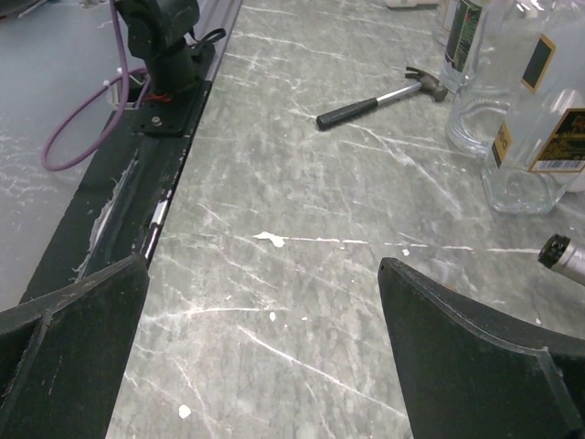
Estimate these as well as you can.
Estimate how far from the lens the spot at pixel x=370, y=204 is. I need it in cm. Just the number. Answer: 42.6
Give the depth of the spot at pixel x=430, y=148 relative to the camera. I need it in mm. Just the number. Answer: 465
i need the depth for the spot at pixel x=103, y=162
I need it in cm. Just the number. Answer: 48.5
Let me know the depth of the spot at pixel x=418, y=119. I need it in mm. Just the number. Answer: 495
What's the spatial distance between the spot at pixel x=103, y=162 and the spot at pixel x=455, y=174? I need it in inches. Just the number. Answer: 16.4
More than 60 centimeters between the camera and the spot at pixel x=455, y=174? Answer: No.
